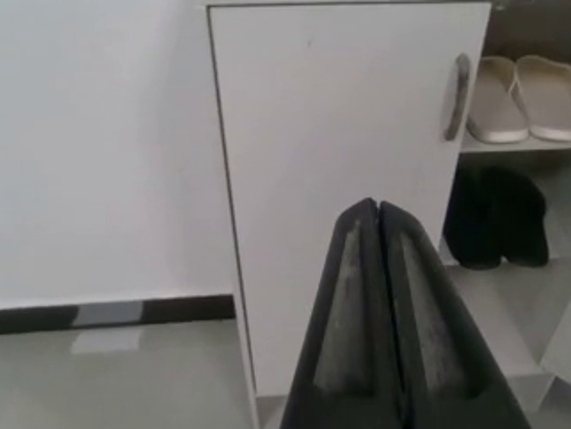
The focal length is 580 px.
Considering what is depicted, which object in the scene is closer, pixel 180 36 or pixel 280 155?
pixel 280 155

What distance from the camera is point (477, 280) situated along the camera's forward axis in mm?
1030

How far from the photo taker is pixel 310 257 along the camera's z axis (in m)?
0.664

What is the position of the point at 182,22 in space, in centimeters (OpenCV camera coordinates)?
(-12.8, -23.8, 74.7)

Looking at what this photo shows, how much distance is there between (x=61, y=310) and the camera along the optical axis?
1086 mm

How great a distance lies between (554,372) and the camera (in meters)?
0.872

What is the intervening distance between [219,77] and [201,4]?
0.065 m

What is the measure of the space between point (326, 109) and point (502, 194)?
1.412 feet

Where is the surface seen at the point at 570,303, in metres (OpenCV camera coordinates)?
(0.407, 0.127, 0.794)

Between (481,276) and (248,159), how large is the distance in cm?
63.3

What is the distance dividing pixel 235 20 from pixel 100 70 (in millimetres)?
377

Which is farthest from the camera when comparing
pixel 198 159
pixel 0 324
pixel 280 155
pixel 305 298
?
pixel 0 324

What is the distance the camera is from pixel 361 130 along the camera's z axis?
22.01 inches

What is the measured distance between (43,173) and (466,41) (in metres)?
0.648

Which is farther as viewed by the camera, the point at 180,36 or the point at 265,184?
the point at 180,36

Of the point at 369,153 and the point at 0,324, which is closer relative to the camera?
the point at 369,153

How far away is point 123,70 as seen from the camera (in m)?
0.790

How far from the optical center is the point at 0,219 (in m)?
0.942

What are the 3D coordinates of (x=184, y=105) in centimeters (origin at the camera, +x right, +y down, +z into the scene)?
(-14.0, -15.0, 83.0)

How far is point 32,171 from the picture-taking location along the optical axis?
885 millimetres

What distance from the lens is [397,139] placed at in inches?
22.44

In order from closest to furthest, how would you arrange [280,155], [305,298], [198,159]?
1. [280,155]
2. [305,298]
3. [198,159]

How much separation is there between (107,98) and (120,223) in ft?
0.757
